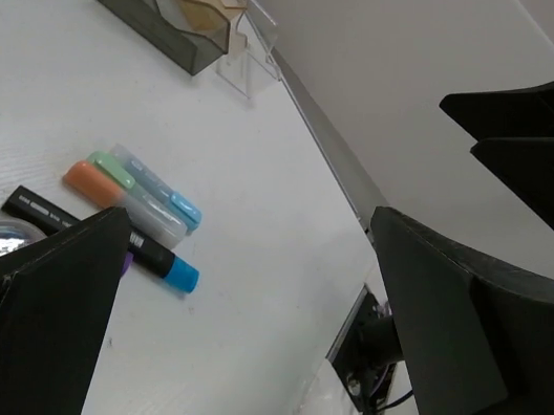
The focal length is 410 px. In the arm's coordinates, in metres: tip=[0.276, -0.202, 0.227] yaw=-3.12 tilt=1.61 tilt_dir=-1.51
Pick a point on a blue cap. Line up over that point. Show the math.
Blue cap: pixel (184, 278)
Going straight down, the gripper lands at: (1, 351)
Offset right in the picture ≈ 0.122 m
Offset up in the picture ≈ 0.093 m
Picture right, in the arm's axes = (cos(yaw), sin(yaw)) = (cos(-3.12), sin(-3.12)) = (-1.000, -0.022)
Picture up, in the arm's axes = (-sin(yaw), cos(yaw)) = (0.022, -1.000)
Move = offset right · picture right + offset up · picture up = 0.122 · (-1.000, -0.022) + 0.093 · (0.022, -1.000) = (-0.120, -0.096) m
Target = tip + move = (0.276, -0.202) + (-0.120, -0.096) = (0.156, -0.298) m
Distance to move = √((-0.120)² + (-0.096)²) = 0.154 m
Lined up before the move (within 0.02 m)? 0.154 ≥ 0.02, so no
